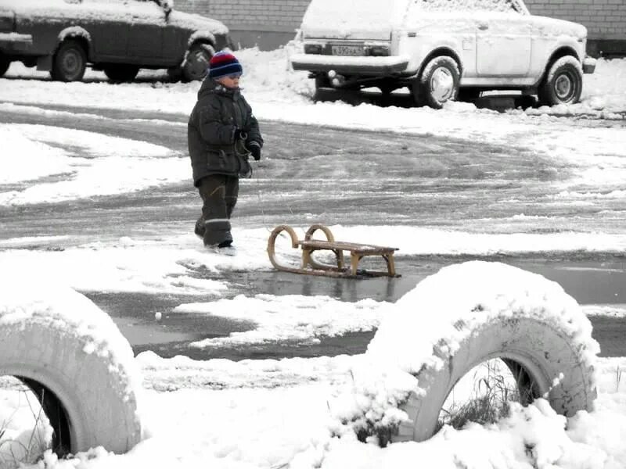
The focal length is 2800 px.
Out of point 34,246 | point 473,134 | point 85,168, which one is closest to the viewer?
point 34,246

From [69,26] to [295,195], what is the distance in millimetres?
20470

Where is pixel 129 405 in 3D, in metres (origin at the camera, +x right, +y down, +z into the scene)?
(-0.55, 0.51, 8.37)

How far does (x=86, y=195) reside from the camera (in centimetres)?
2503

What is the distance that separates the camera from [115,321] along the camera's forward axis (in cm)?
1469

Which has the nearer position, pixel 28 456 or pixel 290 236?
pixel 28 456

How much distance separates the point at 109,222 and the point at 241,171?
247 cm

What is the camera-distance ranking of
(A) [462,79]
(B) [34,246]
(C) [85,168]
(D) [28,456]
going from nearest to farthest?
1. (D) [28,456]
2. (B) [34,246]
3. (C) [85,168]
4. (A) [462,79]

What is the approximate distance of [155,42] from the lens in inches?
1905

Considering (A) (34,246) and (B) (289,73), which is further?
(B) (289,73)

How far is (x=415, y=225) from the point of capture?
867 inches

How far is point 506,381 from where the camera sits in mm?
10531

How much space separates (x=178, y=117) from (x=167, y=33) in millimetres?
9703

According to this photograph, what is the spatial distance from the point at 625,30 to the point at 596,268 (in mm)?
40336

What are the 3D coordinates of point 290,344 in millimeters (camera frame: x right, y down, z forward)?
(-108, 532, 13516)

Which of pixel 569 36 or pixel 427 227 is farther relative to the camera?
pixel 569 36

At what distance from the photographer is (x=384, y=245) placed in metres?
20.1

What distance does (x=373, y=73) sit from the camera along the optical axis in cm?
3991

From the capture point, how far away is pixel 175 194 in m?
25.6

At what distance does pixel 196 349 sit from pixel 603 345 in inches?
81.6

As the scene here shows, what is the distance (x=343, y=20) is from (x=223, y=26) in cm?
1048

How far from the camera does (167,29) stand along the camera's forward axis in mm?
48562

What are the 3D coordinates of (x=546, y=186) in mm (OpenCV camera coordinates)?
(2274, -469, 27219)
